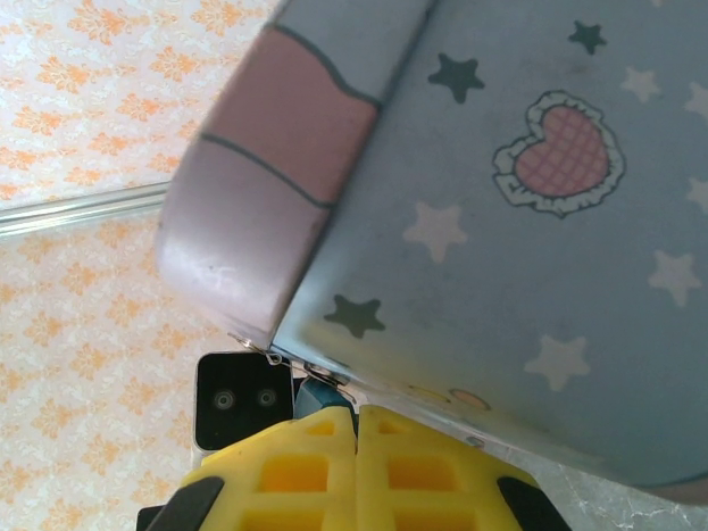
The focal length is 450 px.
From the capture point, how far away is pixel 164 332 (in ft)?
2.440

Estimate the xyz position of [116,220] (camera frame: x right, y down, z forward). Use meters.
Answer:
(-0.422, -0.081, 0.789)

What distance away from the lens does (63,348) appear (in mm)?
714

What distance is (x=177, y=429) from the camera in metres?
0.701

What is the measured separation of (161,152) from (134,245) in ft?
0.583

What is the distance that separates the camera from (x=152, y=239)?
2.584 feet

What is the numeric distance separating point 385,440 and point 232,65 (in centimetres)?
60.2

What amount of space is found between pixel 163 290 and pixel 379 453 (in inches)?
30.27

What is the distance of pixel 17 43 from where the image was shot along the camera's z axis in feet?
1.529

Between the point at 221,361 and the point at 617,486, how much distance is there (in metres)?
0.178

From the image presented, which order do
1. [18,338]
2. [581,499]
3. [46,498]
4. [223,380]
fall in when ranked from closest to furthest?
[223,380], [581,499], [46,498], [18,338]

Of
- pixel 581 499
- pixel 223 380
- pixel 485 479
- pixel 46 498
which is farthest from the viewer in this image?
pixel 46 498

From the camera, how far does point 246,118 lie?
5.5 cm

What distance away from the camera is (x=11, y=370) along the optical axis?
27.40 inches

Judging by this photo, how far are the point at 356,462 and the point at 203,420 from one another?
131mm

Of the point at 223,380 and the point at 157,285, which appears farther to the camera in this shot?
the point at 157,285

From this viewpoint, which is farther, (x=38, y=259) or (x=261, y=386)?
(x=38, y=259)

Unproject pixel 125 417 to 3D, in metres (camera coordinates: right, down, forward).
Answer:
(-0.357, 0.238, 0.696)

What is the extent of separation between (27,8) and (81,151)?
25.0cm

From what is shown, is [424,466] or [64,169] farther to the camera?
[64,169]

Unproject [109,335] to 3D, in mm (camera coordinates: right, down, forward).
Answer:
(-401, 115, 730)

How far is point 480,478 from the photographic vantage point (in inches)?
2.50

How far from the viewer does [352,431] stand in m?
0.079
